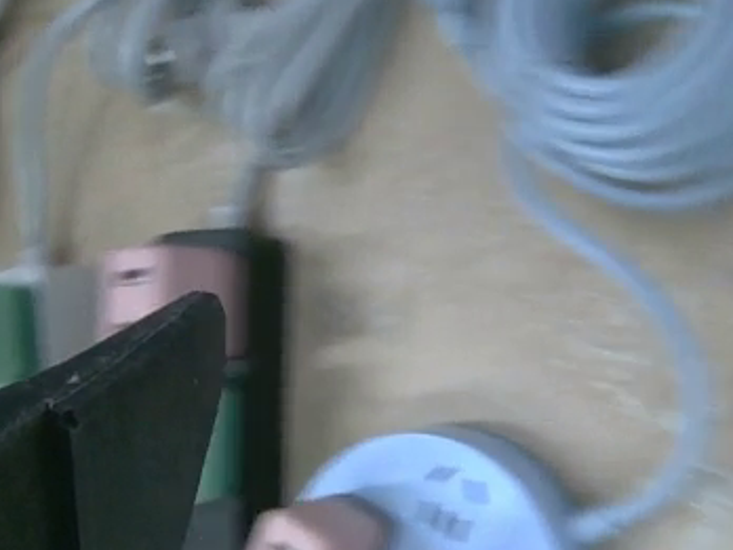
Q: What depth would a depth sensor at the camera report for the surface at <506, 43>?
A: 11.9 inches.
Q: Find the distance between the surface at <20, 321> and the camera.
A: 15.9 inches.
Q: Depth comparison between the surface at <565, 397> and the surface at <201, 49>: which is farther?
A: The surface at <201, 49>.
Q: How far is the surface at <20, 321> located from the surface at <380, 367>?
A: 6.0 inches.
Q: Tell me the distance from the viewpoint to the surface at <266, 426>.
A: 14.7 inches.
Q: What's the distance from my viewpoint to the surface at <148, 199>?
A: 17.1 inches.
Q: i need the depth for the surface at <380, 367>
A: 14.5 inches.
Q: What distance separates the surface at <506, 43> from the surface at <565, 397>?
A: 5.0 inches.
